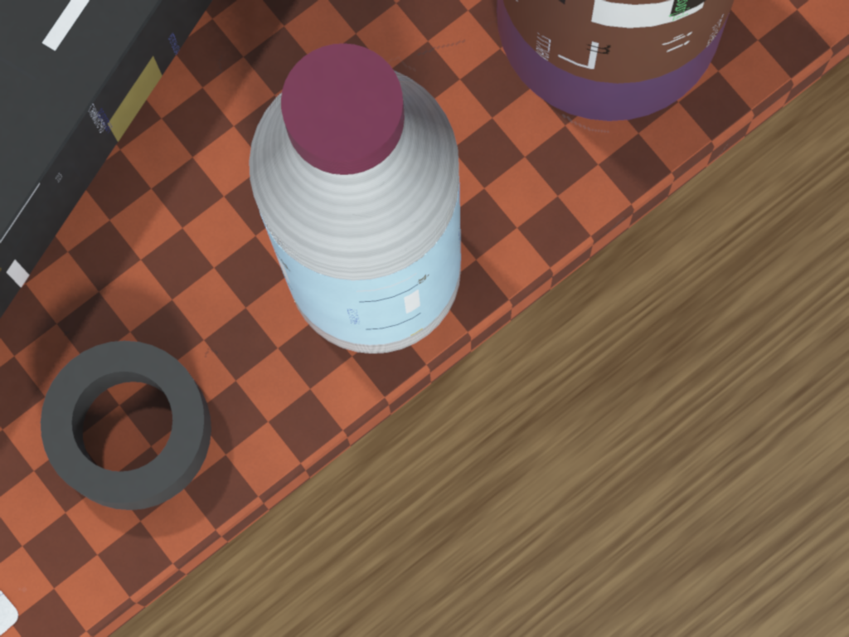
the roll of tape aperture needed: 0.05 m
Euclidean distance the roll of tape located at (77, 401) to the bottle located at (361, 199): 0.17 m
estimated depth of the bottle located at (361, 199): 0.54 m
